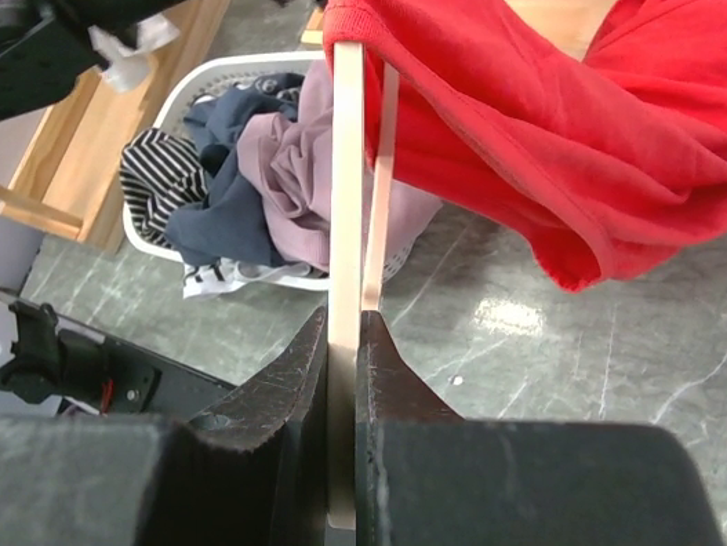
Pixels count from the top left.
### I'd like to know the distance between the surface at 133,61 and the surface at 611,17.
My estimate is 56 centimetres.

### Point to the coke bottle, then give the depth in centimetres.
No coke bottle in view, so I can't say.

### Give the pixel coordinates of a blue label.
I can't tell, because I don't see any blue label.

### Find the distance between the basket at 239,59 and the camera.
Approximately 60 centimetres.

